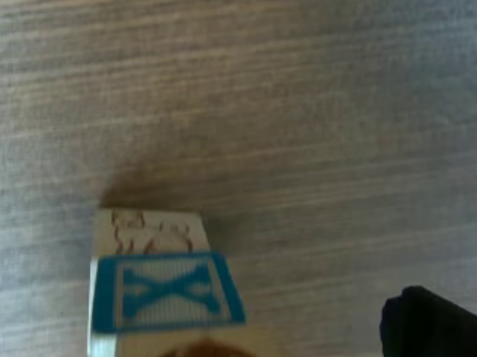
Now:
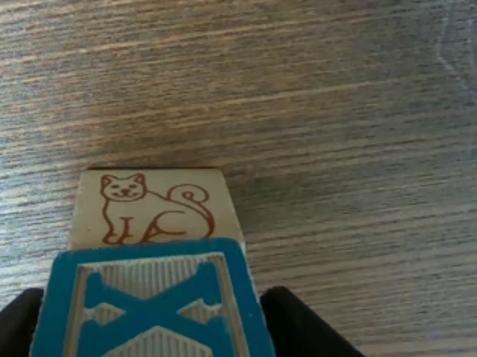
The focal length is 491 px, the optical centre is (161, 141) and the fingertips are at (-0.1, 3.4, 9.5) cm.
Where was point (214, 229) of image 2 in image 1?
[192, 250]
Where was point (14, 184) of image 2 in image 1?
[32, 222]
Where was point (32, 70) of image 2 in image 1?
[49, 139]
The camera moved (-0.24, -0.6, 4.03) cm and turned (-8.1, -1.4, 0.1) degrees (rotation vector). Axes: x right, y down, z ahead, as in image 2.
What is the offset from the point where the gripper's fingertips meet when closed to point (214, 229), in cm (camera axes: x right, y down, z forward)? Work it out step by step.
Match in image 1: (192, 250)
Lens distortion: small
Corrected for the turn = (192, 250) rotated by (8.1, 1.4, -0.1) degrees = (203, 179)
Disparity in y = 179 − 229 = -50 px
Pixels from centre = 179 − 141 = 38 px
Depth = (focal length × move down − pixels from centre × move ahead) ÷ disparity = (491 × (-0.6) − 38 × 4.03) ÷ (-50) = (-294.6 − 153.14) ÷ (-50) = -447.74 ÷ (-50) = 9.0 cm
Right of the camera = (x − centre x) × depth ÷ focal length = (214 − 161) × 9.0 ÷ 491 = 1.0 cm
Down from the camera = (y − centre y) × depth ÷ focal length = (229 − 141) × 9.0 ÷ 491 = 1.6 cm
From the fingertips = (right, down, depth) − fingertips = (1.0, 1.6, 9.0) − (-0.1, 3.4, 9.5) = (1.1, -1.8, -0.5) cm
Would closing now pinch that exact spot? no
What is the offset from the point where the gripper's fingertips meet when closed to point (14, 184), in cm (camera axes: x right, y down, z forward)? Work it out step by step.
Match in image 1: (32, 222)
Lens distortion: small
Corrected for the turn = (32, 222) rotated by (8.1, 1.4, -0.1) degrees = (46, 152)
Disparity in x = 46 − 14 = 32 px
Pixels from centre = 46 − 161 = -115 px
Depth = (focal length × move right − pixels from centre × move ahead) ÷ disparity = (491 × (-0.24) − (-115) × 4.03) ÷ 32 = (-117.84 − (-463.45)) ÷ 32 = 345.61 ÷ 32 = 10.8 cm
Right of the camera = (x − centre x) × depth ÷ focal length = (14 − 161) × 10.8 ÷ 491 = -3.2 cm
Down from the camera = (y − centre y) × depth ÷ focal length = (184 − 141) × 10.8 ÷ 491 = 0.9 cm
From the fingertips = (right, down, depth) − fingertips = (-3.2, 0.9, 10.8) − (-0.1, 3.4, 9.5) = (-3.1, -2.5, 1.3) cm
Would closing now pinch that exact spot? no
